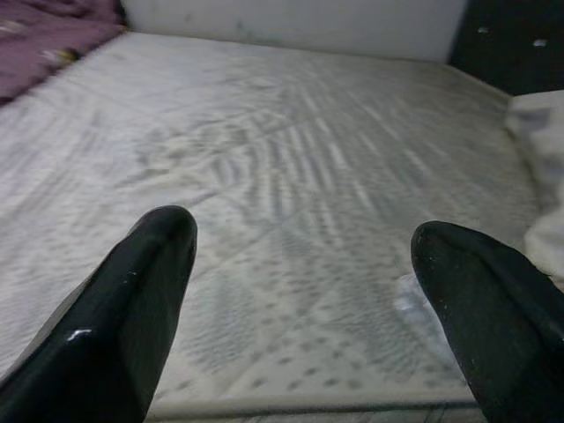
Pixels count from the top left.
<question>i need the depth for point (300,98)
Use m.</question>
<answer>Roughly 0.841m</answer>
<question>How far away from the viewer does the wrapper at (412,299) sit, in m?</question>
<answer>Roughly 0.350m</answer>
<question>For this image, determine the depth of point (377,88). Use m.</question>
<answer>Roughly 1.014m</answer>
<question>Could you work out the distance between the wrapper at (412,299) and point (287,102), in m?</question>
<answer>Roughly 0.576m</answer>
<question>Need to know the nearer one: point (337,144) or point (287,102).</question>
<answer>Point (337,144)</answer>
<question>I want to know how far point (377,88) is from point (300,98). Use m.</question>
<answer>Roughly 0.298m</answer>
